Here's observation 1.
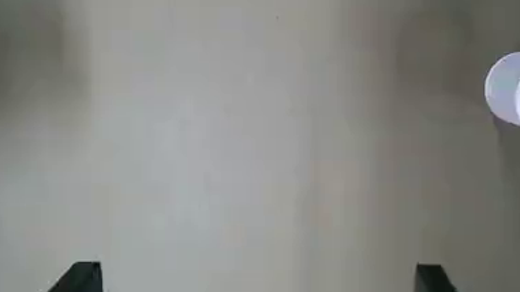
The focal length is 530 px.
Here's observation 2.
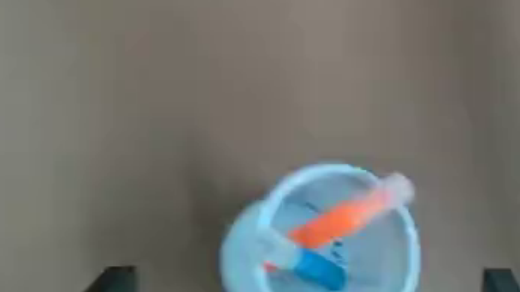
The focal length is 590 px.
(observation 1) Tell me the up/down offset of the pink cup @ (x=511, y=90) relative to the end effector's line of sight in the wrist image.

The pink cup @ (x=511, y=90) is 1.3 centimeters up.

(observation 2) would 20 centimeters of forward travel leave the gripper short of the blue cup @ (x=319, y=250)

no

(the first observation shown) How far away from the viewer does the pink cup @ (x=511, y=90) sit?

52.8 centimeters.

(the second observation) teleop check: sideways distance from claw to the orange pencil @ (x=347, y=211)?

Probably 0.7 centimeters to the right.

